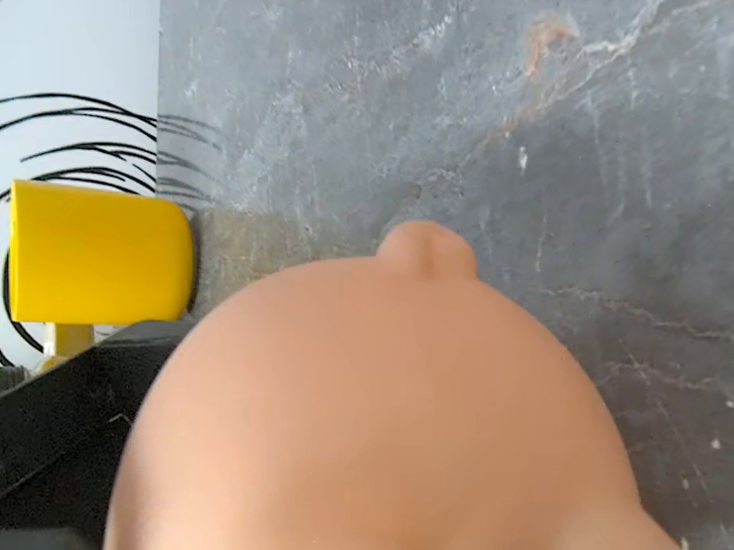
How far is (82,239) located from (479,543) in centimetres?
40.4

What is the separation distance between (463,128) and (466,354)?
0.397 ft

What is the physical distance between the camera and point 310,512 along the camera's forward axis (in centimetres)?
9.5

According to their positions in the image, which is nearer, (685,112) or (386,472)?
(386,472)

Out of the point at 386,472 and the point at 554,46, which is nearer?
the point at 386,472

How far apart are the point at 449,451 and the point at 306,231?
0.756 feet

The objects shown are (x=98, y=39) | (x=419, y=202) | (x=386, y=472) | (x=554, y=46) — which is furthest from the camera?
(x=98, y=39)

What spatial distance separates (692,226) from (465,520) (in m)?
0.081

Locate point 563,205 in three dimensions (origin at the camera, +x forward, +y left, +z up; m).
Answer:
(0.171, -0.052, 0.017)

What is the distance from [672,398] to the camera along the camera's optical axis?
0.134 meters

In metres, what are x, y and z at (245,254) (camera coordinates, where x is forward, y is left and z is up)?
(0.399, 0.062, 0.008)

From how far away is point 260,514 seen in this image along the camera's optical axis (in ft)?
0.315

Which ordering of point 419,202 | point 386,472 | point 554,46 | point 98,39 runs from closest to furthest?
point 386,472
point 554,46
point 419,202
point 98,39

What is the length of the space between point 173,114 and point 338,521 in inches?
19.73

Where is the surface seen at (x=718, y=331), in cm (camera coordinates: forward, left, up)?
(12.6, -7.3, -1.0)

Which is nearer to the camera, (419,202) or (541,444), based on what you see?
(541,444)

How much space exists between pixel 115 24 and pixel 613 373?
60.7 centimetres

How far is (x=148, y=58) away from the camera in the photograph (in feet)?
2.186

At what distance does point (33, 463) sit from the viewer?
188mm

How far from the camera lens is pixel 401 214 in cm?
24.7

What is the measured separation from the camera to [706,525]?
12.4 cm

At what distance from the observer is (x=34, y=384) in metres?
0.199

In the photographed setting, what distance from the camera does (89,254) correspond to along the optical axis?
0.452 metres
